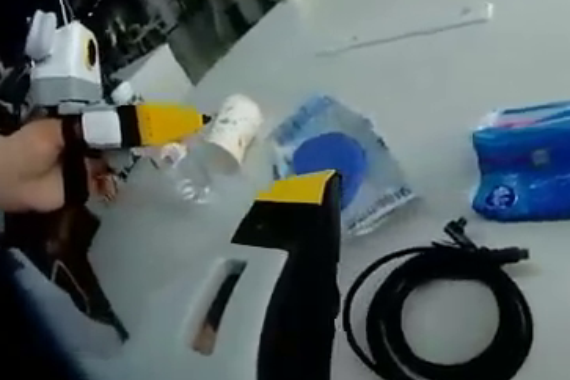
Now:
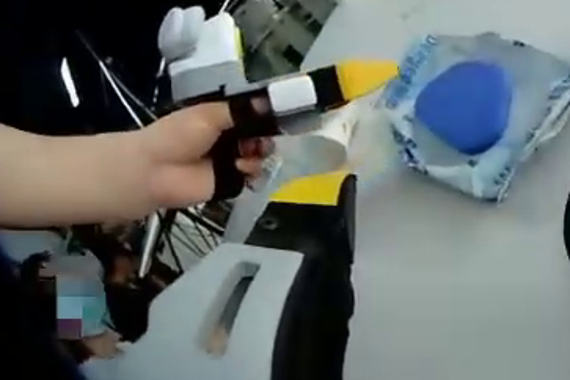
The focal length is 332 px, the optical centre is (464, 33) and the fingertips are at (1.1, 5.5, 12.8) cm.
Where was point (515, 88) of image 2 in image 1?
[364, 178]
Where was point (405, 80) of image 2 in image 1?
[296, 127]
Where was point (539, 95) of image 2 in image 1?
[374, 194]
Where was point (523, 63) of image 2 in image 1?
[377, 161]
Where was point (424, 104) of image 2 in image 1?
[300, 155]
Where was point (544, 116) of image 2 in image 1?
[368, 214]
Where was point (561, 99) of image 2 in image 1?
[384, 207]
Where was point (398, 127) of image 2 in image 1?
[277, 165]
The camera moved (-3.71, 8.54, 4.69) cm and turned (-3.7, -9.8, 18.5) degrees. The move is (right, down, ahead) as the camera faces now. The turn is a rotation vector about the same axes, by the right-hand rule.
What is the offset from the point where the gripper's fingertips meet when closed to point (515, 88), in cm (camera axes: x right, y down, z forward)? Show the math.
Match in image 1: (364, 178)
Lens distortion: too large to triangulate
Estimated depth ≈ 23.7 cm
Right of the camera = (x − centre x) × depth / focal length = (515 − 464) × 23.7 / 332 = 3.6 cm
Down from the camera = (y − centre y) × depth / focal length = (88 − 33) × 23.7 / 332 = 3.9 cm
From the fingertips = (right, down, depth) − fingertips = (3.6, 3.9, 23.7) − (1.1, 5.5, 12.8) = (2.5, -1.6, 10.9) cm
Would closing now pinch that exact spot? no
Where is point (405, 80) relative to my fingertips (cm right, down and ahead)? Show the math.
Match in image 1: (296, 127)
Lens distortion: too large to triangulate
Estimated depth ≈ 32.9 cm
Right of the camera ≈ -5.9 cm
Down from the camera ≈ 4.8 cm
From the fingertips = (right, down, depth) − fingertips = (-5.9, 4.8, 32.9) − (1.1, 5.5, 12.8) = (-7.0, -0.7, 20.1) cm
Would closing now pinch that exact spot? no
